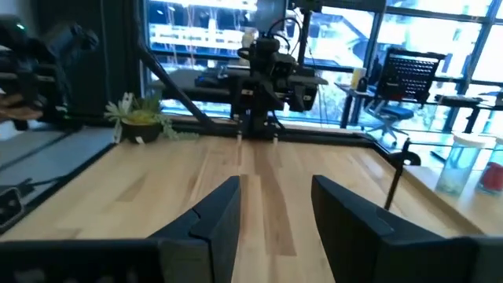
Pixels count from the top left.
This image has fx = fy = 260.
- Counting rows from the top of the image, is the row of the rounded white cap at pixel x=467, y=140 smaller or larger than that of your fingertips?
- smaller
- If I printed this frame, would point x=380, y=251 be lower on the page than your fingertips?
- yes
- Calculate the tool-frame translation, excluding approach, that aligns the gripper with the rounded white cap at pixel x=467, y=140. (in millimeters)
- 192 mm right and 28 mm down
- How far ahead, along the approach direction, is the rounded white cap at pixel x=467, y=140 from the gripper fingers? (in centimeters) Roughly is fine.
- 13 cm
